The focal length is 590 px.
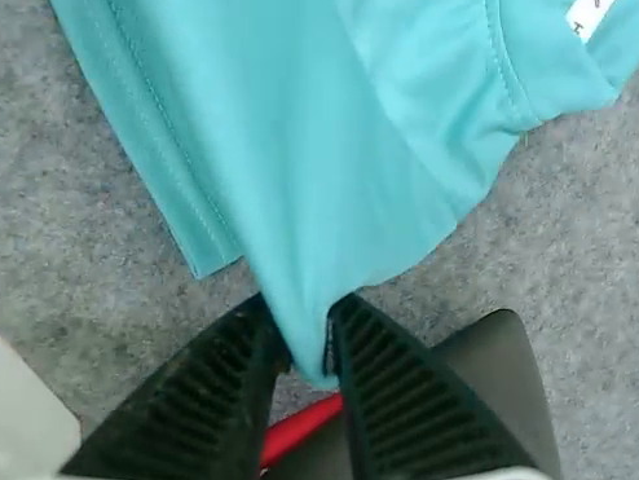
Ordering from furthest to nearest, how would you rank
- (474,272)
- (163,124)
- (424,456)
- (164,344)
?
(474,272)
(164,344)
(163,124)
(424,456)

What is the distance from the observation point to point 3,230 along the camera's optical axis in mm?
175

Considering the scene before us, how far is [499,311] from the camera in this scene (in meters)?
0.251

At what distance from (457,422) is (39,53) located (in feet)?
0.489

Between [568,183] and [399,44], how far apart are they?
0.109m

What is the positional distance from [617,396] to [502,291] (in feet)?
0.354

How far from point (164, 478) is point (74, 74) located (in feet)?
0.423

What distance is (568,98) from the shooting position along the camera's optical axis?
22.1cm

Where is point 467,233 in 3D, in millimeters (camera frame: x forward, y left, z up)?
(241, -61, 3)

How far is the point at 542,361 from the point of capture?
27.8cm

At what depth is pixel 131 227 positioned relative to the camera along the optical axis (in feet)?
0.619

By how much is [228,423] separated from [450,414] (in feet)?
0.117

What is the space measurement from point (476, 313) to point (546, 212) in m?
0.053

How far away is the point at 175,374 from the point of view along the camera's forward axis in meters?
0.103

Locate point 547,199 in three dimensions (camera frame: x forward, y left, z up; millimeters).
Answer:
(252, -98, 17)

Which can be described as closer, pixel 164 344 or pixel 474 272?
pixel 164 344

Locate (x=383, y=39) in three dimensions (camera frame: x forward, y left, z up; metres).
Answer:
(0.192, -0.021, 0.066)

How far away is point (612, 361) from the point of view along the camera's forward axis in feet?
0.976

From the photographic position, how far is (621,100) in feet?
0.831

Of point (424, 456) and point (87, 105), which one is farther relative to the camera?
point (87, 105)

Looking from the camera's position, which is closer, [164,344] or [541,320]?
[164,344]

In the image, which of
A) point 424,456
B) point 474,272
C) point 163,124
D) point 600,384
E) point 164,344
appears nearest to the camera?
point 424,456

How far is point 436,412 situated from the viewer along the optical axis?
0.310 feet
